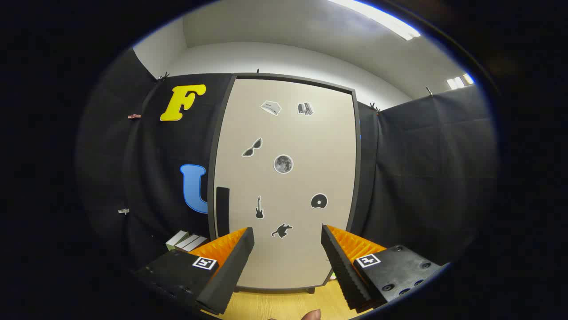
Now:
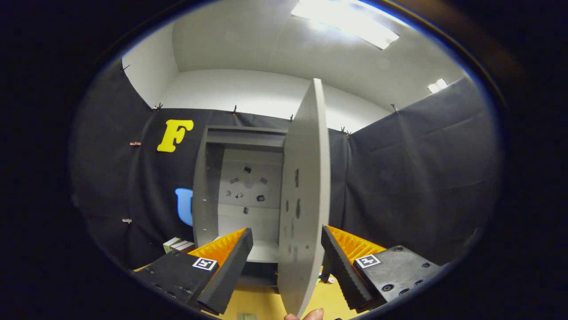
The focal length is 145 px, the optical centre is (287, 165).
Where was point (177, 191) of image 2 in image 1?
[183, 168]
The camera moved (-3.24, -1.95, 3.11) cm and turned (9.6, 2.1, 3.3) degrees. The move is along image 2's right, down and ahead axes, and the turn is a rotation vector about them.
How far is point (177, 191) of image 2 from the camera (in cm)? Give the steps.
In image 1: (183, 168)
Lens distortion: too large to triangulate
Depth by eye ≈ 76.5 cm
